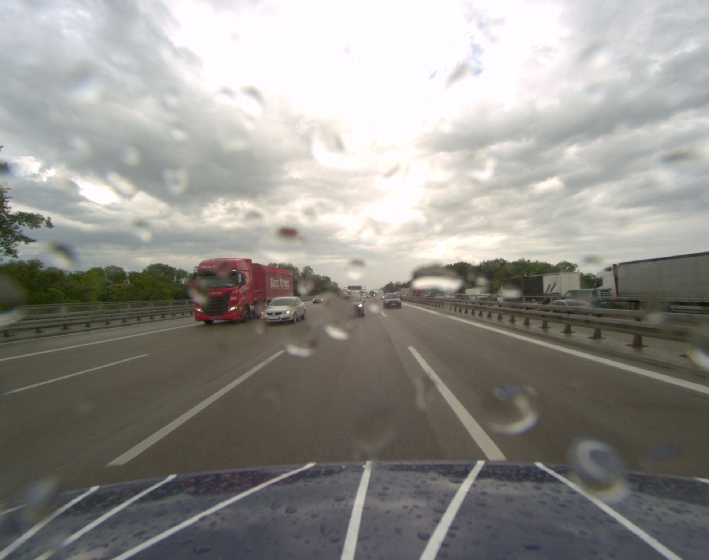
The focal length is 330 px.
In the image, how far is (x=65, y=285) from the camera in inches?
1836

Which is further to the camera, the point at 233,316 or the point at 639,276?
the point at 639,276

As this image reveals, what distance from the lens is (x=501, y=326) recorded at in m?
13.6

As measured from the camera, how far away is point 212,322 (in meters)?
19.7

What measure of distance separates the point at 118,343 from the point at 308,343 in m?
7.91

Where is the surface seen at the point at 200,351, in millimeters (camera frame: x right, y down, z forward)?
(-4732, 2217, 10234)

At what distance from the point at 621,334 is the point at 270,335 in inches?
456

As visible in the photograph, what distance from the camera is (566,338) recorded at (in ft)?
31.9

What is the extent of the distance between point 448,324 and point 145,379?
1255cm

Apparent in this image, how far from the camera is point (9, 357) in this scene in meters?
10.6

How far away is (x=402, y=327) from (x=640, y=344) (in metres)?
9.39

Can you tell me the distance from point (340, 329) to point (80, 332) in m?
13.4

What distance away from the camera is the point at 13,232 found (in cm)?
2519

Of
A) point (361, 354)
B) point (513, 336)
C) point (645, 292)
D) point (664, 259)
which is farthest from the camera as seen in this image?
point (645, 292)

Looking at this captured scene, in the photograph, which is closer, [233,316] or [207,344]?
[207,344]

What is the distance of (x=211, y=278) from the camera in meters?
20.5

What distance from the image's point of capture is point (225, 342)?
475 inches

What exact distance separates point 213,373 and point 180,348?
472 cm

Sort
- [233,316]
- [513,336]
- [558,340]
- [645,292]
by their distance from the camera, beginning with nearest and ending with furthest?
[558,340] < [513,336] < [233,316] < [645,292]

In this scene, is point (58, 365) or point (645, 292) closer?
point (58, 365)

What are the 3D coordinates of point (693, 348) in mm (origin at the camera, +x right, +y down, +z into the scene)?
(6175, 1249, 5650)

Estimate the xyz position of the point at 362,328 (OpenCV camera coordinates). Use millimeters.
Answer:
(367, 2279, 15146)

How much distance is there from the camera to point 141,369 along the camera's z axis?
797 cm
